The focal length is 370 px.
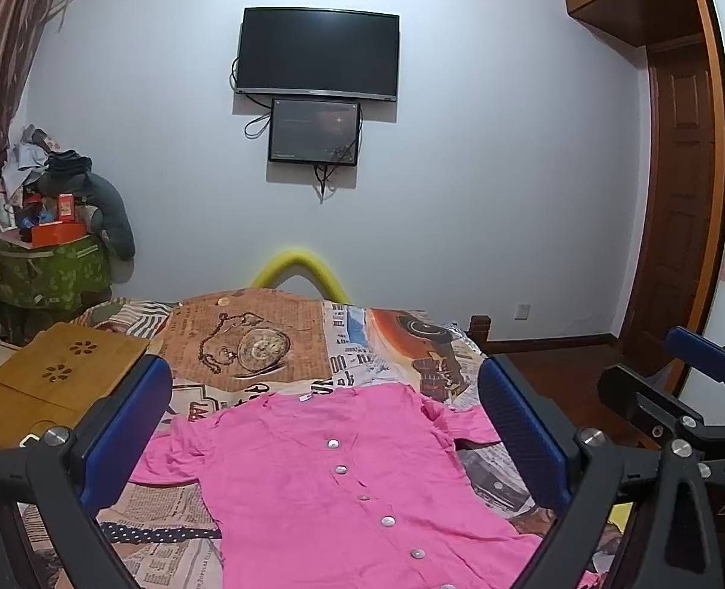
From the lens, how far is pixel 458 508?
0.394 m

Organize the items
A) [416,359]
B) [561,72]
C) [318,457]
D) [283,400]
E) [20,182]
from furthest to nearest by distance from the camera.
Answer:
[561,72]
[20,182]
[416,359]
[283,400]
[318,457]

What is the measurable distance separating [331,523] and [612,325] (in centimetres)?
256.8

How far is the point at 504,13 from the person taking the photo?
142.2 cm

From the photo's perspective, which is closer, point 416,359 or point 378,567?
point 378,567

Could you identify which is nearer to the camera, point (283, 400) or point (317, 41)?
point (283, 400)

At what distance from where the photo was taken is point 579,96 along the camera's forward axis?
63.74 inches

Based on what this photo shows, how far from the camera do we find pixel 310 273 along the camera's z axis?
5.714ft

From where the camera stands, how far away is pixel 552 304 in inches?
79.17

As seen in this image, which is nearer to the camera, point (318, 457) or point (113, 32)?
point (318, 457)

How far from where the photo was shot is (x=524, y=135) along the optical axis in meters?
1.657

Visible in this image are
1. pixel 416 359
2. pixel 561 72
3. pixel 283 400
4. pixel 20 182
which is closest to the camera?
pixel 283 400

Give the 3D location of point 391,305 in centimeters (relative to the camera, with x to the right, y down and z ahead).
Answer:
(14.8, 5.6, 185.7)

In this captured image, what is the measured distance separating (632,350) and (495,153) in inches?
63.93

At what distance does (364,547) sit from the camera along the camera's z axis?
308mm

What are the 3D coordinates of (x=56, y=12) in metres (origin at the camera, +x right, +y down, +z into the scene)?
(-1.697, -1.555, 1.044)

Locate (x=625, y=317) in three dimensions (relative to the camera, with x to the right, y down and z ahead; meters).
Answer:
(1.826, 0.211, 2.084)

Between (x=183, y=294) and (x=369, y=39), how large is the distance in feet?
4.995

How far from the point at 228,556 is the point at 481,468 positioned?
0.360m

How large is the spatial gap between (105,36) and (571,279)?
2.955m

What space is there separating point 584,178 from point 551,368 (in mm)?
1102

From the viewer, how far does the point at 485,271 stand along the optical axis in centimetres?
186.8

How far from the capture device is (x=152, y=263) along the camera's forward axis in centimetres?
163.0
